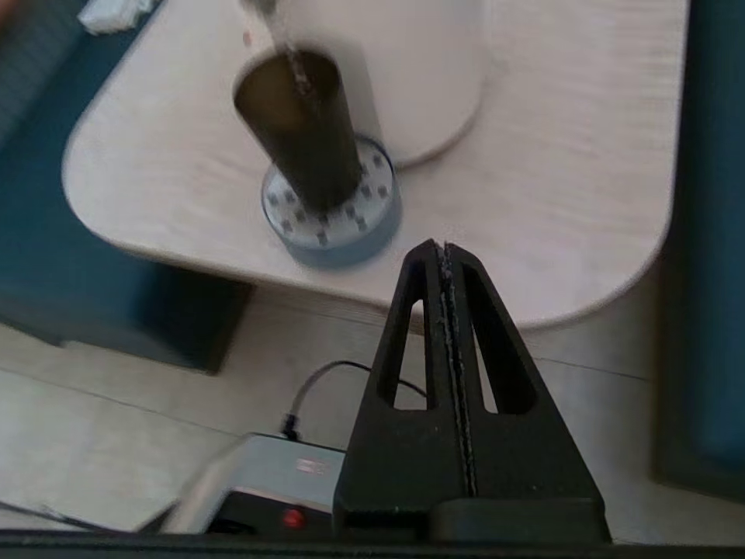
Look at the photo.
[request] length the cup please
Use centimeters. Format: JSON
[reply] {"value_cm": 11.7}
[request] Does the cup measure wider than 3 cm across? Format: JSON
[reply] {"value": true}
